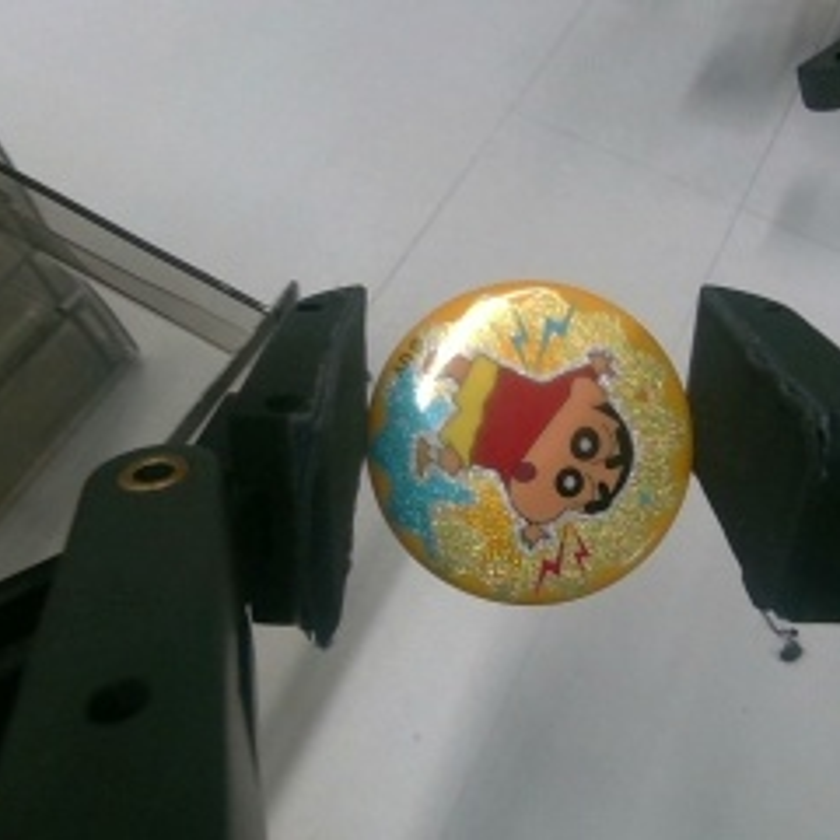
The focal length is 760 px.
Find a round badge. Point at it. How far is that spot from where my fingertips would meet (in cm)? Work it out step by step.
Where the fingertips would meet: pixel (512, 387), depth: about 10.8 cm
Round badge: pixel (526, 400), depth: about 9.2 cm
Ahead = object depth - fingertip depth = 9.2 - 10.8 = -1.6 cm
Right of the fingertips: about 0.1 cm
Down from the fingertips: about 0.2 cm
Total distance = sqrt(ahead^2 + right^2 + down^2) = sqrt((-1.6)^2 + 0.1^2 + 0.2^2) = 1.6 cm
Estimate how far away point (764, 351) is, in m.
0.088
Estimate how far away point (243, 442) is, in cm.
7.7
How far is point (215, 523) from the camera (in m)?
0.068
